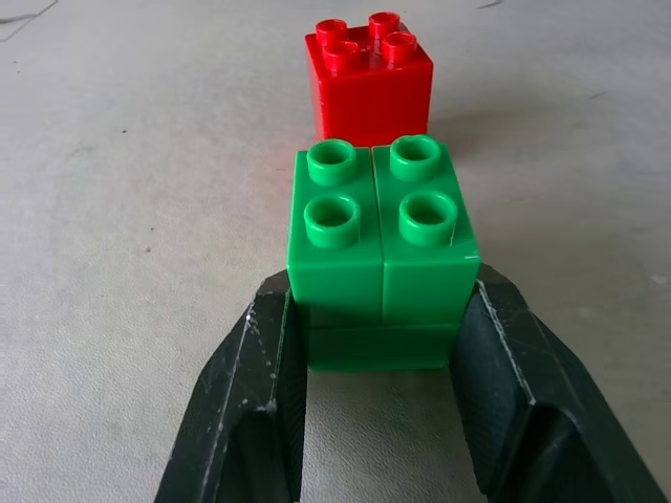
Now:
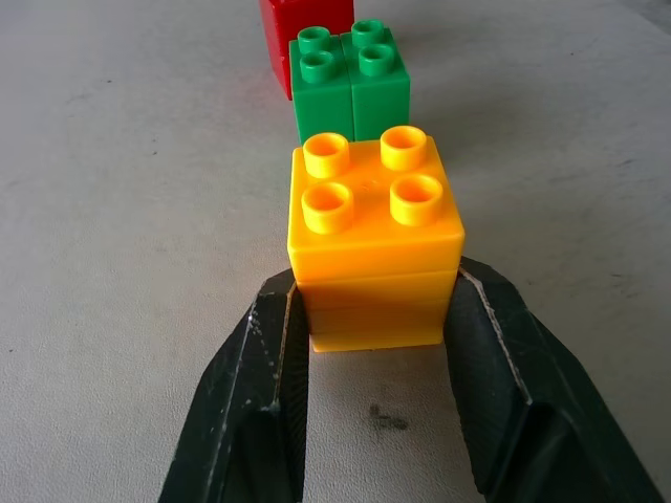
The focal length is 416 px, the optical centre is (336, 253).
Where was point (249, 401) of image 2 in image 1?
on the gripper
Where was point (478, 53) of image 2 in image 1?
[606, 157]
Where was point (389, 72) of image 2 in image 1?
moved
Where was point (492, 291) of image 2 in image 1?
on the gripper
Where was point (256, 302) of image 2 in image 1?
on the gripper
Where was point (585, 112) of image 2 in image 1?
out of view
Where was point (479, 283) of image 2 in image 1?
on the gripper
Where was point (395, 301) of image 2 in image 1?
moved
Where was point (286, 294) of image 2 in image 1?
on the gripper
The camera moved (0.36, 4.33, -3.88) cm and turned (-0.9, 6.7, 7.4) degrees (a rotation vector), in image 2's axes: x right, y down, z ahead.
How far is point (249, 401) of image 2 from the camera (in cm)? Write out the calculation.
Same point in image 1: it moves with the camera, so can't triangulate
Depth ≈ 6.0 cm
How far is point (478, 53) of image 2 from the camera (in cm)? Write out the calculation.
Same point in image 1: (606, 157)
Lens distortion: small
Without the rotation = (606, 157) rotated by (0.9, -6.7, -7.4) degrees = (529, 127)
Disparity in y = 127 − 53 = 74 px
Pixels from centre = 127 − 253 = -126 px
Depth = (focal length × move down − pixels from centre × move ahead) ÷ disparity = (416 × 4.33 − (-126) × (-3.88)) ÷ 74 = (1801.28 − 488.88) ÷ 74 = 1312.4 ÷ 74 = 17.7 cm
